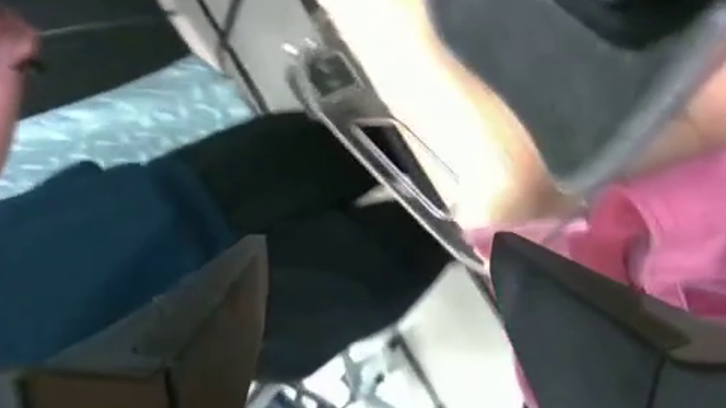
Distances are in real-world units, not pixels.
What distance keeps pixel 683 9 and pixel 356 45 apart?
0.243m

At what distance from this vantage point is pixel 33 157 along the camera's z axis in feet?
5.721

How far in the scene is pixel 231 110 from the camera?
2389 millimetres

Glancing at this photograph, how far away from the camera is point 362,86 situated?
39.7 centimetres

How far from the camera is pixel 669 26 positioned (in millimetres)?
206

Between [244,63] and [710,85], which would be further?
[244,63]

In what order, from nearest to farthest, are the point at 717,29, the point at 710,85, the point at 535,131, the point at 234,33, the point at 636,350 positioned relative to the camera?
1. the point at 636,350
2. the point at 717,29
3. the point at 710,85
4. the point at 535,131
5. the point at 234,33

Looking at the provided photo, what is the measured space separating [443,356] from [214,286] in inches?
76.18

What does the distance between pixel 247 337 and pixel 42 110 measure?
8.028 ft

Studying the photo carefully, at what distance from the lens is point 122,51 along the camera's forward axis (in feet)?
8.072

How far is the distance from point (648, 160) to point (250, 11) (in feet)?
6.997

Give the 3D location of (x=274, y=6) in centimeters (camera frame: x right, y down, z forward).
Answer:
(-36.4, -81.3, 196.7)

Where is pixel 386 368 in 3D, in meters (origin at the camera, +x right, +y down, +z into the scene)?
(0.094, 0.678, 2.069)

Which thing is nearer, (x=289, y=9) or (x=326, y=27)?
(x=326, y=27)

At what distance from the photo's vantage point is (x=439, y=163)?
38.3 cm

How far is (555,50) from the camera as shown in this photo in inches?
10.14

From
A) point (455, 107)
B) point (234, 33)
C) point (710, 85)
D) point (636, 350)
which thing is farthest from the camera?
point (234, 33)

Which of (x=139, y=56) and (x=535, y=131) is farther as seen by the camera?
(x=139, y=56)

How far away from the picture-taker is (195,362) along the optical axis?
6.5 cm

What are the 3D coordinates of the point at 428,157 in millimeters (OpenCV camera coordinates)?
(51, -37, 388)

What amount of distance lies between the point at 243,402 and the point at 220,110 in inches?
94.93

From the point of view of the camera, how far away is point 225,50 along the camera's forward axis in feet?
8.053
